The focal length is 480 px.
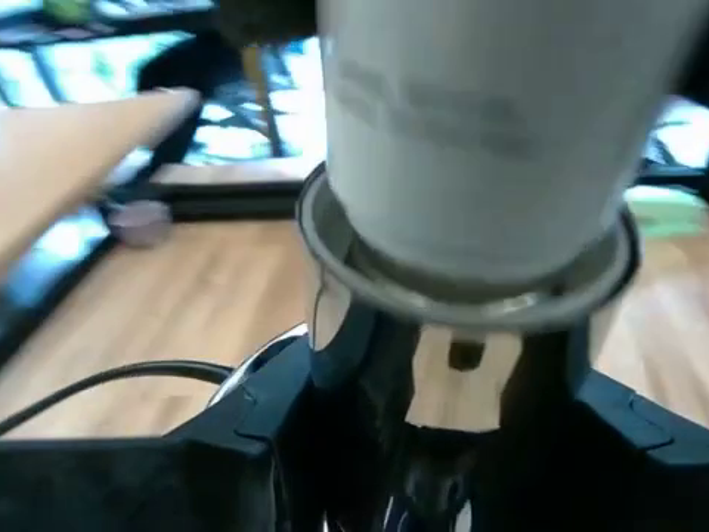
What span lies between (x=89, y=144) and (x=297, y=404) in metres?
0.91

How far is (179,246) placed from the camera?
648mm

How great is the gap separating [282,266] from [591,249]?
53.0 centimetres

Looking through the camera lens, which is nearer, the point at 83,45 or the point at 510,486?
the point at 510,486

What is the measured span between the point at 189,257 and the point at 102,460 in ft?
2.02

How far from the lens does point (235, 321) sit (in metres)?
0.51

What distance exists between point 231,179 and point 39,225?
26.1 centimetres

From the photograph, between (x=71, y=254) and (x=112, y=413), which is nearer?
(x=112, y=413)

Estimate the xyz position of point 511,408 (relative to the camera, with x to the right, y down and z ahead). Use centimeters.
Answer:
(2.2, 2.0, 6.5)

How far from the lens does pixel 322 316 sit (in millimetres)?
70

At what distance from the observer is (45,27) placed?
193.7 cm

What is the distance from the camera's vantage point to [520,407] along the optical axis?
0.07 meters

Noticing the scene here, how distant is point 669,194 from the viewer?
55.0cm

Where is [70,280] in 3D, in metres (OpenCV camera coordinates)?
(-0.351, 0.018, 0.596)

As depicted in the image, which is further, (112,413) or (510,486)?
(112,413)

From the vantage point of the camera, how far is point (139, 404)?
432mm

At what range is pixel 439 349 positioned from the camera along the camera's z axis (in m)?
0.06
